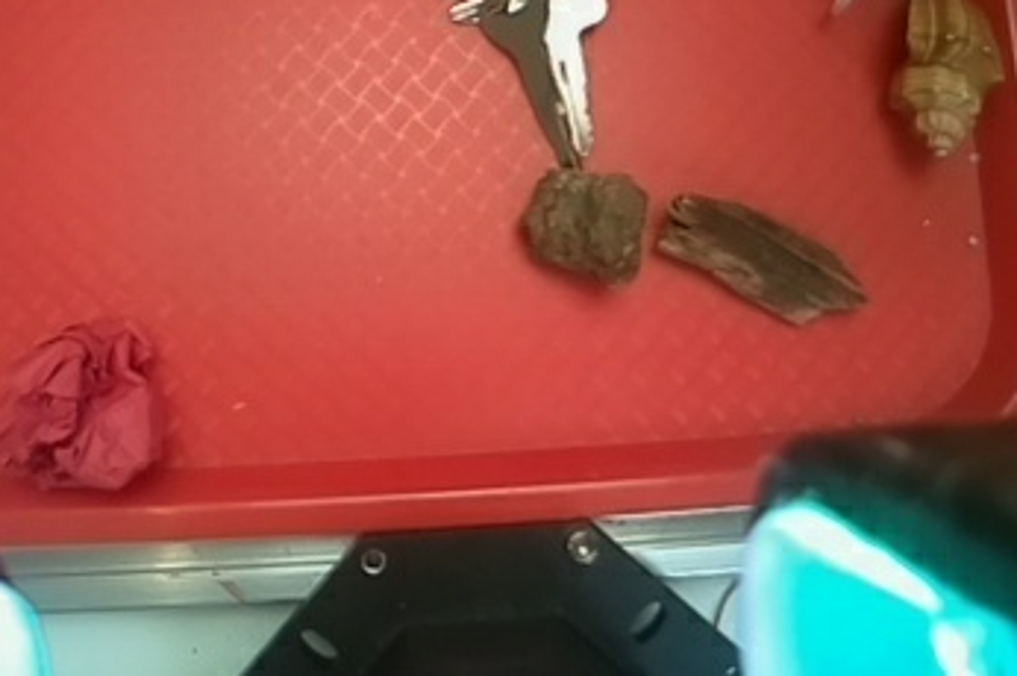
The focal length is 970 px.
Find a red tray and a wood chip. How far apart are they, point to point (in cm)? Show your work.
Red tray: at (45, 51), depth ≈ 30.7 cm
Wood chip: at (759, 260), depth ≈ 28.7 cm
Offset across the image ≈ 23.0 cm
Depth offset = 30.7 - 28.7 = 2.0 cm
Straight-line distance = sqrt(offset across the image^2 + depth offset^2) = sqrt(23.0^2 + 2.0^2) = 23.1 cm
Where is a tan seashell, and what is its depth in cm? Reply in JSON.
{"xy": [950, 51], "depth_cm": 28.1}
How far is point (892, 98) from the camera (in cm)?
29.5
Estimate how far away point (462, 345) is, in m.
0.30
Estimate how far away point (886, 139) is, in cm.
30.7
